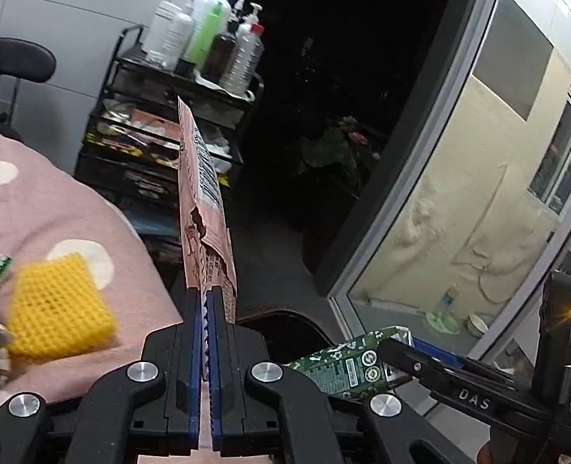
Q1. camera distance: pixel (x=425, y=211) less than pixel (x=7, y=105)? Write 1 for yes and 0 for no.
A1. 0

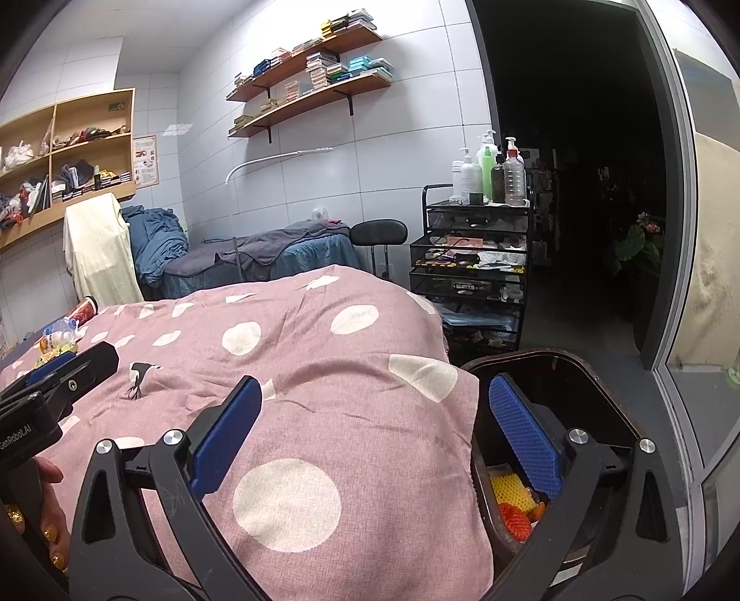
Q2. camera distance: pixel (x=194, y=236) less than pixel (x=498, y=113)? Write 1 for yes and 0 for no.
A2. 0

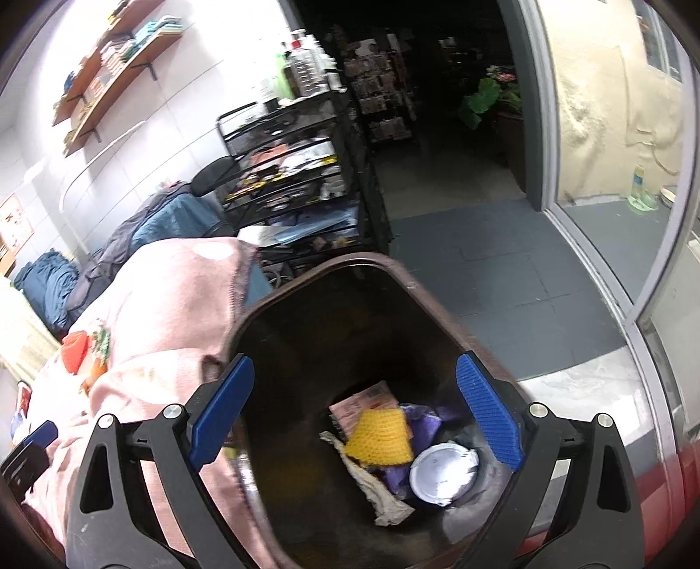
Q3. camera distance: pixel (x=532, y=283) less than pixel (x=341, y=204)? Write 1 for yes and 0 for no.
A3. 0

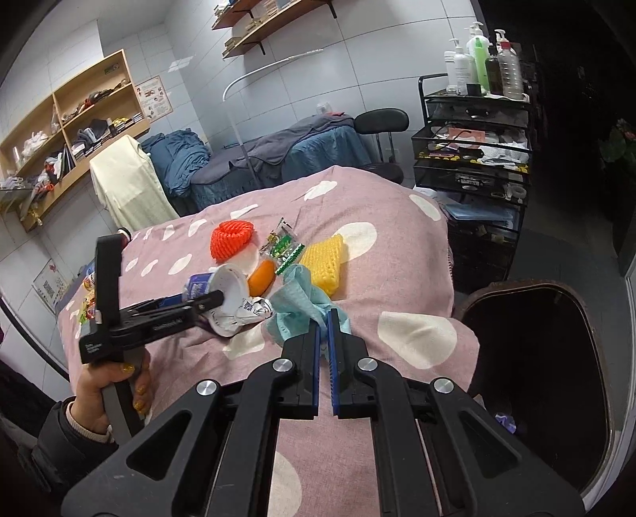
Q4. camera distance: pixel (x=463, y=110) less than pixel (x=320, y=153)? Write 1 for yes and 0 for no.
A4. 1

